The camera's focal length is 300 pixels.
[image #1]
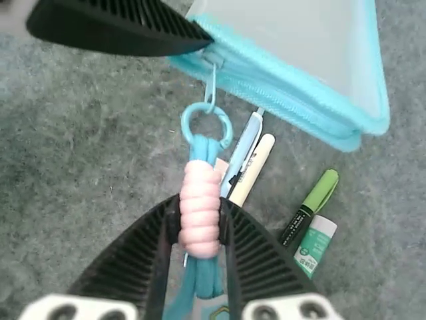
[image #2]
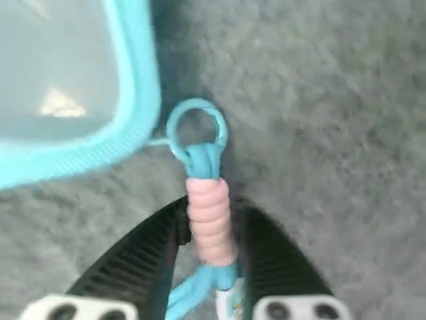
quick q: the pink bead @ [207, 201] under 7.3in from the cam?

yep

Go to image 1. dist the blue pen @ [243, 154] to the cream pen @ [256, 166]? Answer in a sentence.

I get 0.6in.

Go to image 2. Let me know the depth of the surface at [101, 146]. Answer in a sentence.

The surface at [101, 146] sits about 4.4in away.

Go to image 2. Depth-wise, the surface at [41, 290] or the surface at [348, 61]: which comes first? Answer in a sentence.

The surface at [348, 61] is closer.

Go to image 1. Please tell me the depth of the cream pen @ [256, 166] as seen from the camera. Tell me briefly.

About 9.7in.

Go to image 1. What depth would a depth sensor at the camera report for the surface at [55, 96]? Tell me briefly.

About 9.1in.

